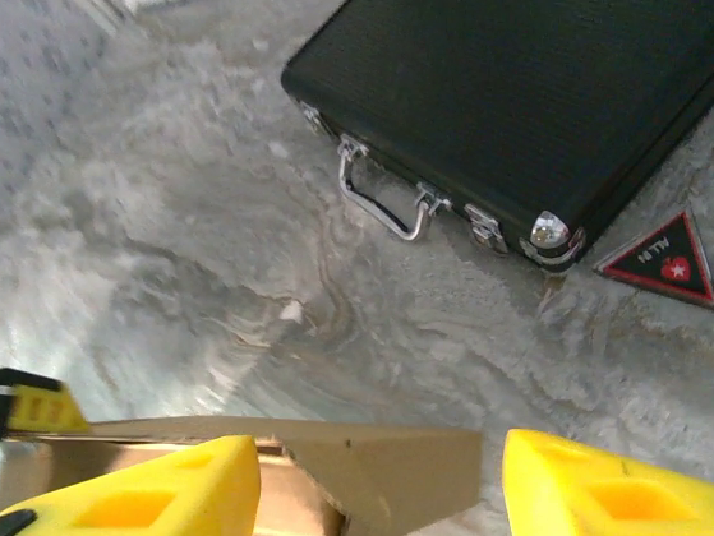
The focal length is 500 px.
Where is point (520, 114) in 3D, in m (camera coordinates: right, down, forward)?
(0.101, -0.095, 0.304)

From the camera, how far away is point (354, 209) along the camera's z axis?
0.415 metres

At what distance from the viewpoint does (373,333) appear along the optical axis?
0.359 m

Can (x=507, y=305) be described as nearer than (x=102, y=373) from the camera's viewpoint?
Yes

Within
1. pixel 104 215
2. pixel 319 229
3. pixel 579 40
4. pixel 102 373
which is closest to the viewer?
pixel 579 40

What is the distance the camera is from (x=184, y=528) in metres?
0.061

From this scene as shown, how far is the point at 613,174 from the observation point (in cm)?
26.7

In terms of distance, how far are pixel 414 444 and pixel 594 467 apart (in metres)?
0.141

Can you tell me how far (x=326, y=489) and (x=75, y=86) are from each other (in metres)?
0.854

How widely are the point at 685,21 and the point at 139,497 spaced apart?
0.351 metres

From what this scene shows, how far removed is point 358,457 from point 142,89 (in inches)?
25.47

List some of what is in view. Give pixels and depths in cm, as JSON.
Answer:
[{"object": "black case", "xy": [528, 77], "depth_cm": 31.2}]

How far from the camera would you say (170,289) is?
0.477m

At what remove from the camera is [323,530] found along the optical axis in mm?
157

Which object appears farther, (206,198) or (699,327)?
(206,198)

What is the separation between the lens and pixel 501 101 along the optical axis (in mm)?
314

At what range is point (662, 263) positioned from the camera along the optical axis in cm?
28.4

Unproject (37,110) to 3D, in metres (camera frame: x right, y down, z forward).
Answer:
(-0.473, -0.234, 0.751)
